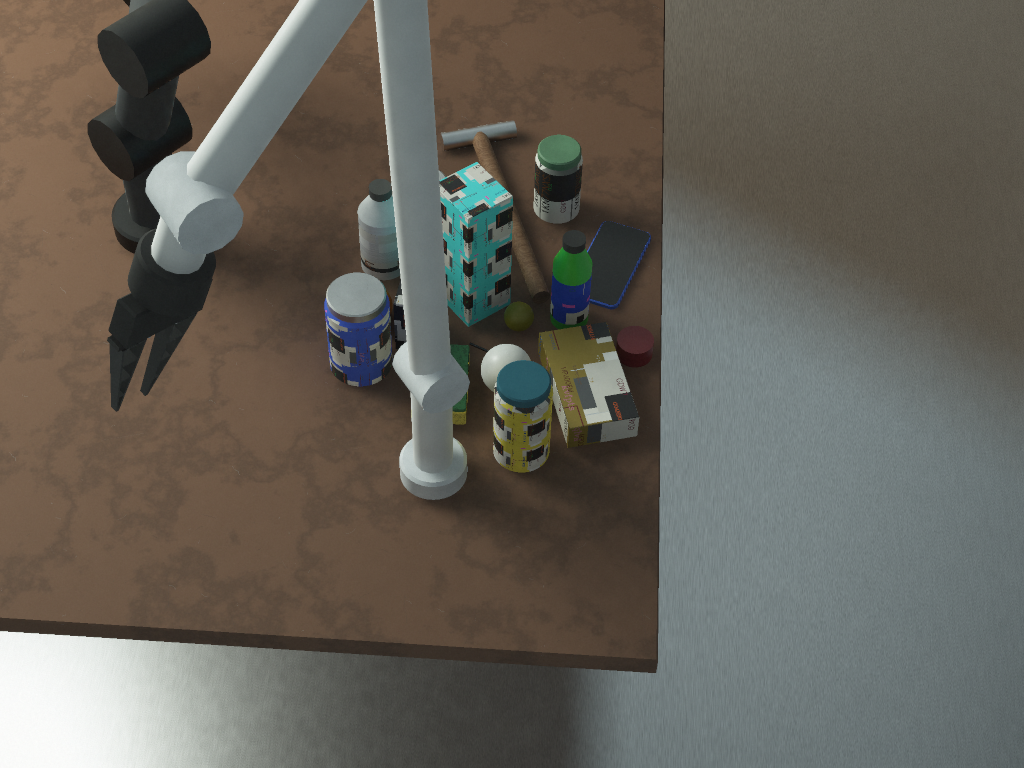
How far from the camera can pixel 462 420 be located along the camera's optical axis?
7.337 feet

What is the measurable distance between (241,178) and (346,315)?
2.030 ft

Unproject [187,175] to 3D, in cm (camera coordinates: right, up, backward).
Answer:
(-28.7, 18.4, -155.3)

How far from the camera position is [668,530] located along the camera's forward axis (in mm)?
3214

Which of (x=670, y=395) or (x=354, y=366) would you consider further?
(x=670, y=395)

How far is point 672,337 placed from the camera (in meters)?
3.508

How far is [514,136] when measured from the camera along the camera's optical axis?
101.12 inches

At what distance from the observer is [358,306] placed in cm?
218.2

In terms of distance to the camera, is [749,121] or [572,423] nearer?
[572,423]

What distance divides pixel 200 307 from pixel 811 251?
2170 mm

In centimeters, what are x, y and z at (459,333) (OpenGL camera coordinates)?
(-7.0, 6.7, -234.2)

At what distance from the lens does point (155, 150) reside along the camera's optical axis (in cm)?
228.6

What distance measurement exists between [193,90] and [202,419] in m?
0.630

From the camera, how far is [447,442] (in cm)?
211.8

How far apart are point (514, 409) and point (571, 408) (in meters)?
0.134

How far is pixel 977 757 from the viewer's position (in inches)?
115.62

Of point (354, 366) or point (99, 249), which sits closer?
point (354, 366)
